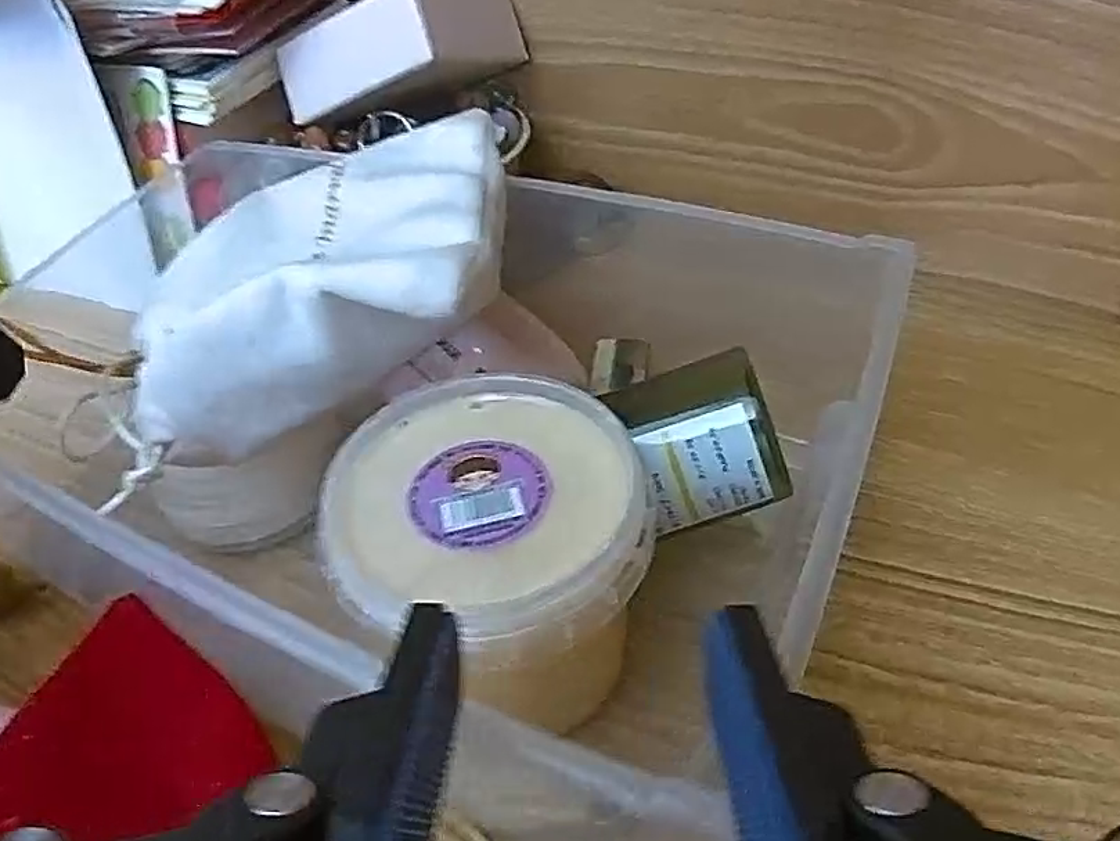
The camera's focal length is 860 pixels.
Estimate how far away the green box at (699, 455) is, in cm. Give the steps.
Real span ≈ 3.9 cm
Endpoints: (673, 371), (719, 520)
Apparent span = √((719 - 673)² + (520 - 371)²) = 156 px
Depth = focal length · real span / apparent span = 860 · 3.9 / 156 = 21.5 cm
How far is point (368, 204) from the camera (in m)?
0.216
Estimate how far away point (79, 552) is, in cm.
17.6
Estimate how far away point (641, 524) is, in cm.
16.2
